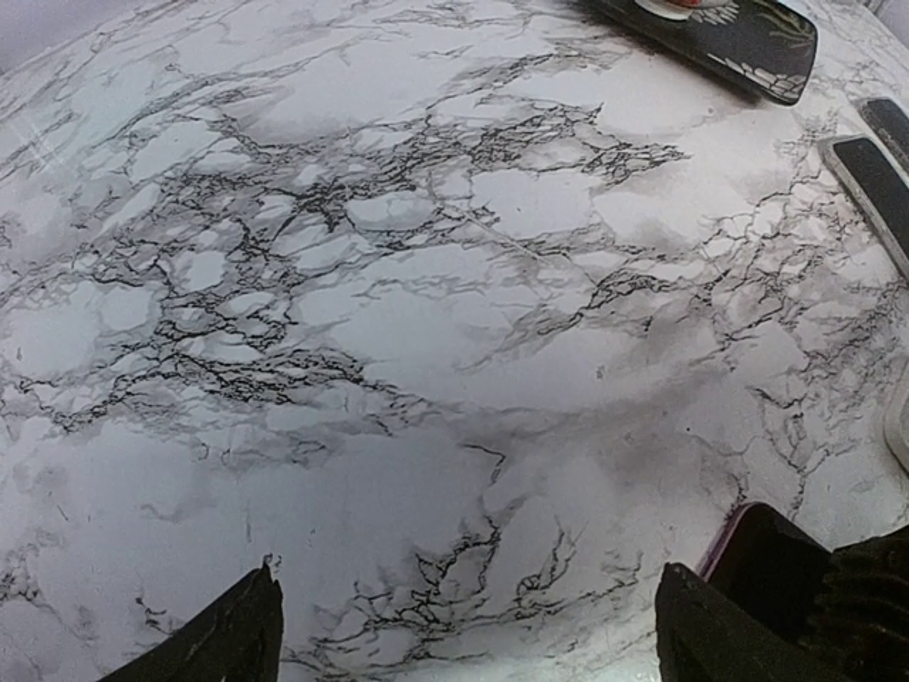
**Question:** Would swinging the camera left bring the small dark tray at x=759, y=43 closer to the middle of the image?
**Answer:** No.

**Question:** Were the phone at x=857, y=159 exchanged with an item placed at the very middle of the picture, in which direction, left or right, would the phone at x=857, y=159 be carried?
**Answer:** Left.

